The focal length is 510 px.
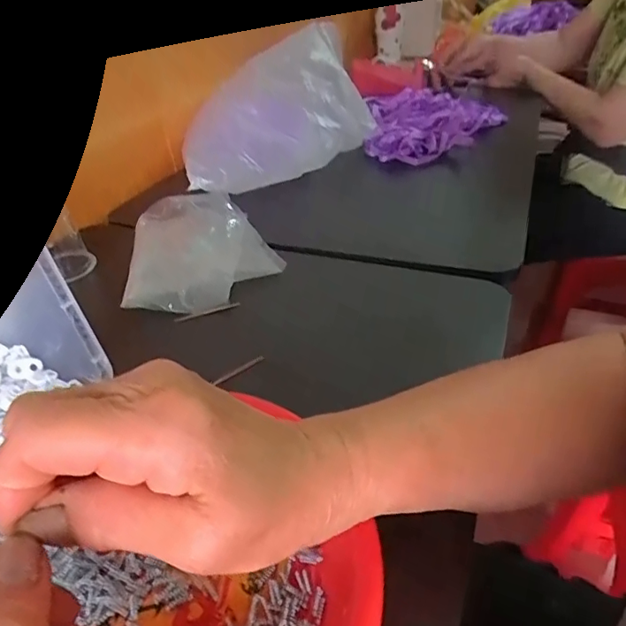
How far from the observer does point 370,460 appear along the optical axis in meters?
0.208

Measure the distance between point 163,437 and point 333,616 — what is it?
13.5cm

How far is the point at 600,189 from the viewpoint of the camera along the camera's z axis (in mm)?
1135

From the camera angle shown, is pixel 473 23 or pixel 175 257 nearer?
pixel 175 257

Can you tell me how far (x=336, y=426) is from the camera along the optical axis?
219 millimetres

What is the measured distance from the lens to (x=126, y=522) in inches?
6.38

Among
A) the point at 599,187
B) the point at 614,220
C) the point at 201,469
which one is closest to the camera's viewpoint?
the point at 201,469

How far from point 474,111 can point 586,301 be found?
2.798ft

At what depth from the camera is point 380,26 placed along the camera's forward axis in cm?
124.7

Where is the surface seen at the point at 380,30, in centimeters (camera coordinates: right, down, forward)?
(16.7, -69.8, 126.5)

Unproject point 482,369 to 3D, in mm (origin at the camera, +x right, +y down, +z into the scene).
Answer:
(98, 32, 295)

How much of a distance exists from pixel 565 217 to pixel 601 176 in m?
0.189

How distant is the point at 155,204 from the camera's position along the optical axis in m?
0.600

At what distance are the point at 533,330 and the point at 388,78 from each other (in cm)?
88.0

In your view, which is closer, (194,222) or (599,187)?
(194,222)

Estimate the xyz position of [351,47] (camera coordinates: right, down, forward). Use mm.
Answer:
(101, -700, 1350)

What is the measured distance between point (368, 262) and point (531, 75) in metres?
0.712

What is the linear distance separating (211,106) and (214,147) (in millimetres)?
48

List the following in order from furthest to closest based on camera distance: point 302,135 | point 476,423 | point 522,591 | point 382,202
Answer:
1. point 382,202
2. point 302,135
3. point 522,591
4. point 476,423

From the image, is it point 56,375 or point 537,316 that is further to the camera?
point 537,316

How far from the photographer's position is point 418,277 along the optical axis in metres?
0.502

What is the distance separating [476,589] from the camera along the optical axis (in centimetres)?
47.4

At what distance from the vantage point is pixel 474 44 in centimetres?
102.7
